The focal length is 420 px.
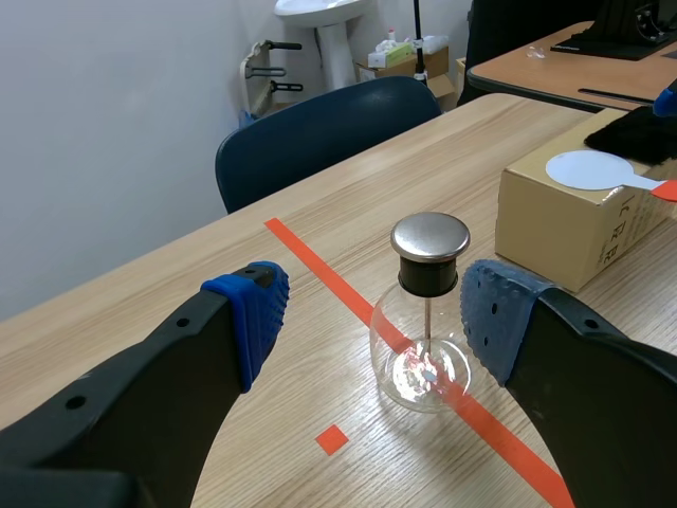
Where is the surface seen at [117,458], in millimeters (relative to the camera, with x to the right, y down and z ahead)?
(-39, 34, 71)

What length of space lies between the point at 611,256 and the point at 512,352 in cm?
36.7

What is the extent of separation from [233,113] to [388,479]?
6.998 ft

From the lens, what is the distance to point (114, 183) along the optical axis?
1.464m

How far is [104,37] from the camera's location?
1392 millimetres

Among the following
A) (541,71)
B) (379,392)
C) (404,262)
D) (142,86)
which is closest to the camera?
(404,262)

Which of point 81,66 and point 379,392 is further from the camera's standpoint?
point 81,66

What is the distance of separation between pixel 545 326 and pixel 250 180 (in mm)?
585

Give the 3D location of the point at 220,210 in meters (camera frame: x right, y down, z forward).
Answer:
(-0.588, -0.256, 2.023)

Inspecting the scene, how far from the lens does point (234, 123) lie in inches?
84.30

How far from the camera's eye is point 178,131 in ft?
5.692

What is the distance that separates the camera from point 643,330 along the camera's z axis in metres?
0.353

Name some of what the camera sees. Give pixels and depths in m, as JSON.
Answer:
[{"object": "thin metal rod", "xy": [427, 320], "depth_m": 0.281}]

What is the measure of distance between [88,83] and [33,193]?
15.93 inches

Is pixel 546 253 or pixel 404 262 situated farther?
pixel 546 253

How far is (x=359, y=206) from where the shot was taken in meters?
0.563

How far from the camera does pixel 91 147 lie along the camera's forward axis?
4.533ft

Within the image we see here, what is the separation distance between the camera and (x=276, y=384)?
37.3 cm
